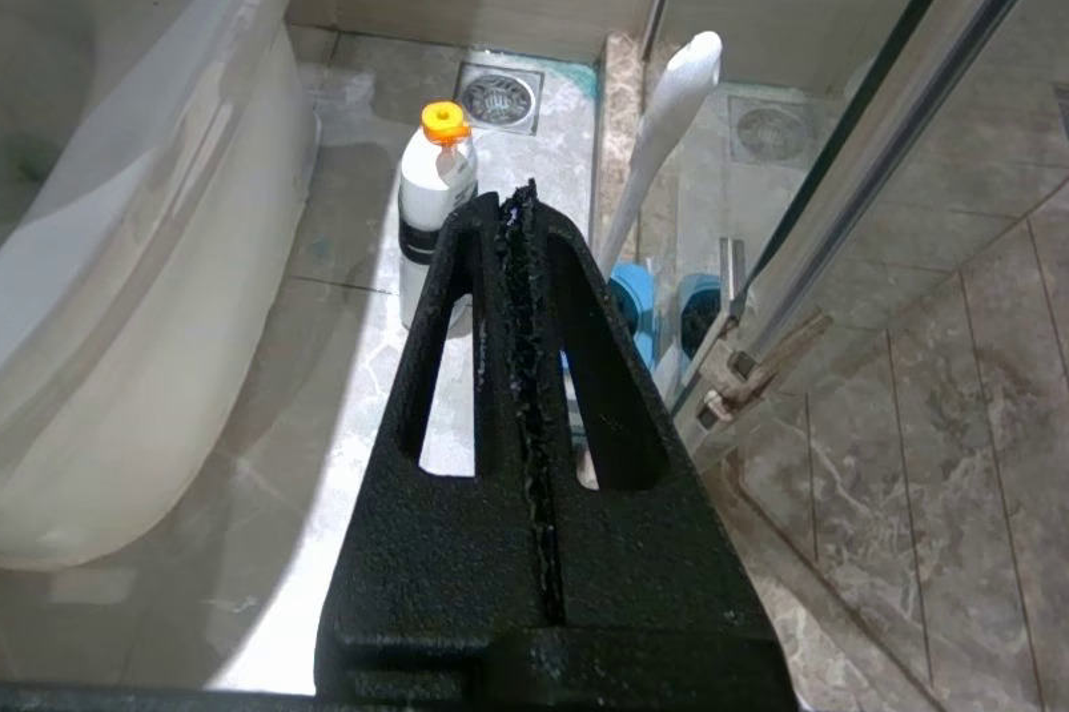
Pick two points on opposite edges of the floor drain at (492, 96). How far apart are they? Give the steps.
True span ≈ 9.2 cm
Endpoints: (456, 91), (535, 103)
Span in the image = √((535 - 456)² + (103 - 91)²) = 80 px
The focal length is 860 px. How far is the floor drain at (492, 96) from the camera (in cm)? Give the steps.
Depth = focal length × true span / span in the image = 860 × 9.2 / 80 = 98.9 cm
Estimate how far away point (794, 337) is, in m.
0.42
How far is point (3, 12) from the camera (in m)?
0.57
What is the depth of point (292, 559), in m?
0.71
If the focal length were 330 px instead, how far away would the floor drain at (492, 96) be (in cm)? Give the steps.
Depth = focal length × true span / span in the image = 330 × 9.2 / 80 = 37.9 cm
